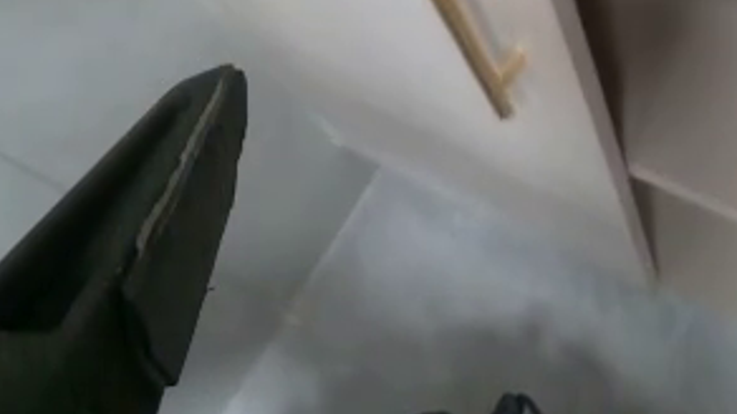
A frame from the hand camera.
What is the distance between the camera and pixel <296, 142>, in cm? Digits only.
97.9
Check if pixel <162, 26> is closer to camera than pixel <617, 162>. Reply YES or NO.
NO
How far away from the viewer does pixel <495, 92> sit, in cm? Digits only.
47.1
